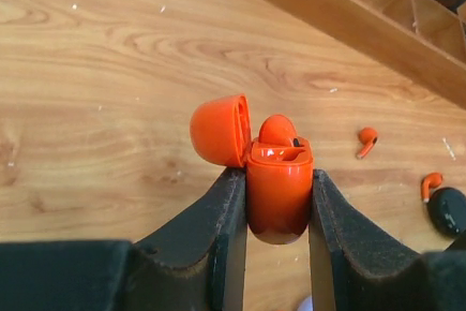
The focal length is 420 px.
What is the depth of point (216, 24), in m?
0.349
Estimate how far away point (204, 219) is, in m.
0.095
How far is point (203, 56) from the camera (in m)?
0.325
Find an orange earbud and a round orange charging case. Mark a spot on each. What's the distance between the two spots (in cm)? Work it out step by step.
Orange earbud: at (367, 136), depth ≈ 37.3 cm
Round orange charging case: at (275, 159), depth ≈ 12.7 cm
Difference in the image plane ≈ 7.9 cm
Depth difference = 37.3 − 12.7 = 24.6 cm
Straight-line distance = √(difference in the image plane² + depth difference²) = √(7.9² + 24.6²) = 25.8 cm
